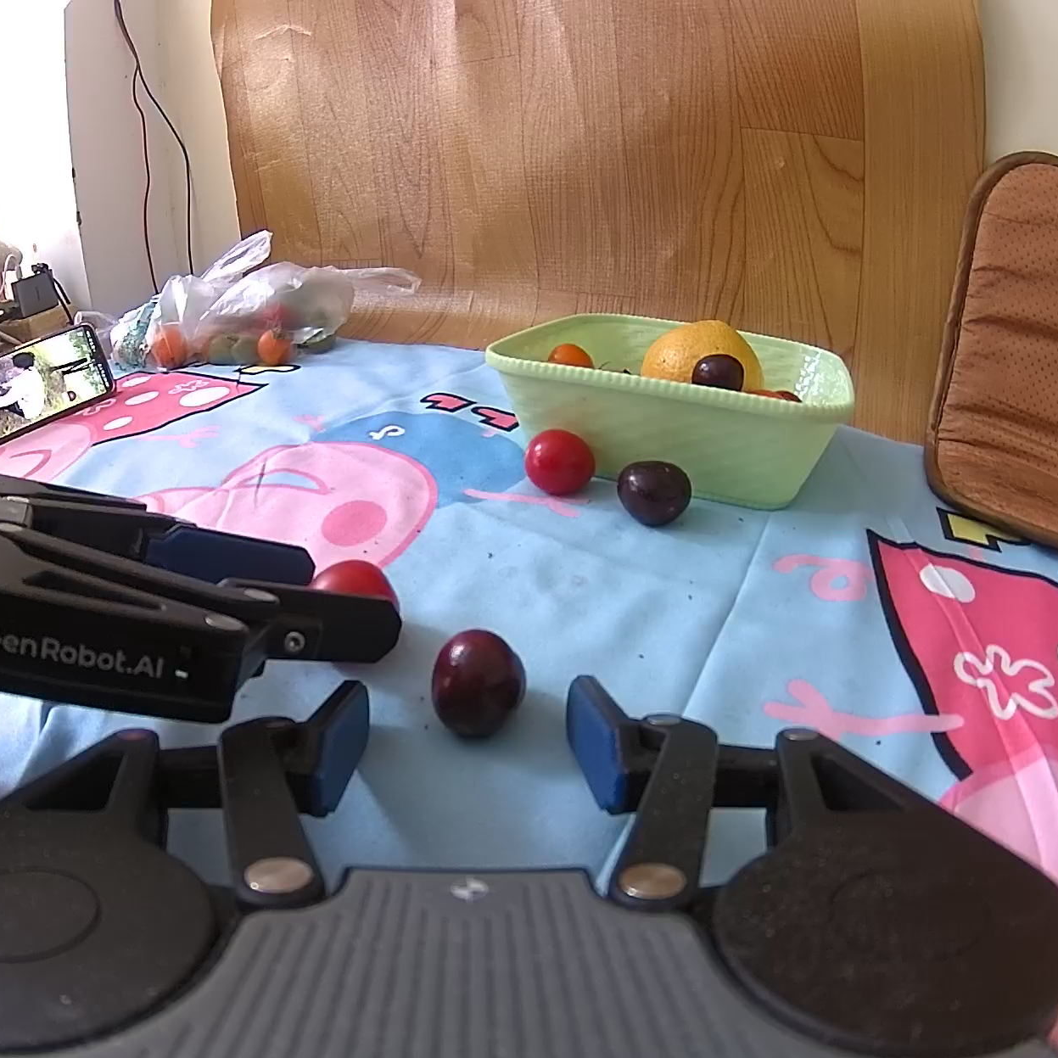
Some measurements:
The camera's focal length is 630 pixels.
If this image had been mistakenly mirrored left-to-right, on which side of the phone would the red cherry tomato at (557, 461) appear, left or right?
Left
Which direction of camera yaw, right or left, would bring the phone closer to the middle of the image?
Left
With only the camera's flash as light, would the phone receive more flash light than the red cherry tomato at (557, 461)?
No
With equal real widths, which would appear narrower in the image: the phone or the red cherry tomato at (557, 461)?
The phone
